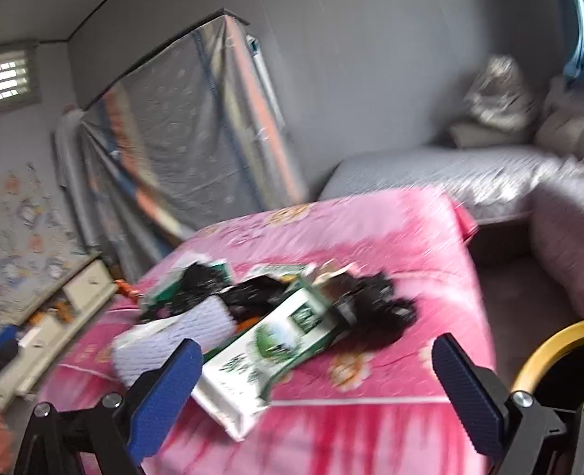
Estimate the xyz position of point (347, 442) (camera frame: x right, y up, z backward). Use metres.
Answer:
(0.038, -0.147, -0.166)

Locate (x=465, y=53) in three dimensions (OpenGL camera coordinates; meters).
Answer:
(1.120, 1.276, -1.373)

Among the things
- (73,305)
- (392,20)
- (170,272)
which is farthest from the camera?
(73,305)

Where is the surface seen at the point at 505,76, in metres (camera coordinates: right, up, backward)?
(1.214, 0.990, -1.138)

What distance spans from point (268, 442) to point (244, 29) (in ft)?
6.35

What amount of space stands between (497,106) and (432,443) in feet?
6.05

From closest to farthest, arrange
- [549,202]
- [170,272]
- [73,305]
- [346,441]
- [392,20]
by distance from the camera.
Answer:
1. [346,441]
2. [170,272]
3. [549,202]
4. [392,20]
5. [73,305]

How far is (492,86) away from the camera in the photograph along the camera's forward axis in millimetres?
1201

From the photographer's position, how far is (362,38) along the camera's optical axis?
1.53 m

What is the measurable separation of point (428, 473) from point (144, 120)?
2047mm

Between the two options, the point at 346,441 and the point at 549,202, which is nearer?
the point at 346,441

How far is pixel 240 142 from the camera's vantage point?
5.013 feet

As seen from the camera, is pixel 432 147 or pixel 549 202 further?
pixel 432 147

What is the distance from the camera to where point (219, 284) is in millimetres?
357

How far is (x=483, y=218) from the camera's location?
90.7cm

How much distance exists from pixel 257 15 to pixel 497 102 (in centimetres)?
170.0

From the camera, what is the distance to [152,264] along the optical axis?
2.05m

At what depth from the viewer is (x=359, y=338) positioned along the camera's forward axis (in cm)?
26.1

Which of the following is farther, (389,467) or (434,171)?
(434,171)

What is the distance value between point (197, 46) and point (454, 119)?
1.69 metres

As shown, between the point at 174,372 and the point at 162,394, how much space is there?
0.035 ft

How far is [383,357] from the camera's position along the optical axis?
0.751ft

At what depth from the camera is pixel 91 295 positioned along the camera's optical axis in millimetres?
2048
